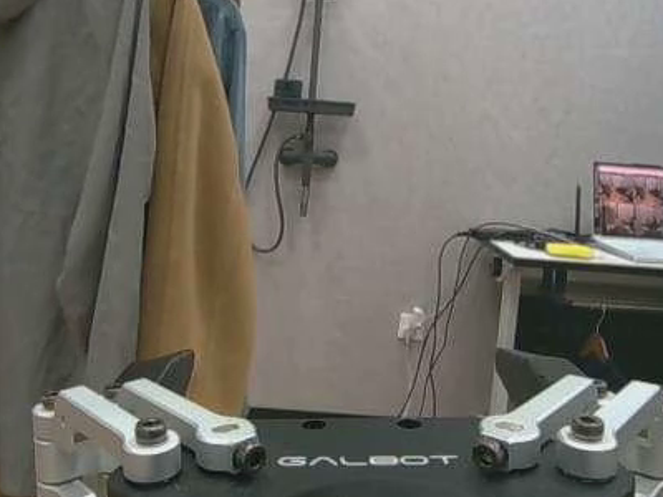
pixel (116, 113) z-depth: 0.6 m
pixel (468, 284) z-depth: 2.2 m
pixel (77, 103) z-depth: 0.7 m
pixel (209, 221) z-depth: 0.7 m
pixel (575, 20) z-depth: 2.1 m
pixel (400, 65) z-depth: 2.1 m
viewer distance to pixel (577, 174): 2.2 m
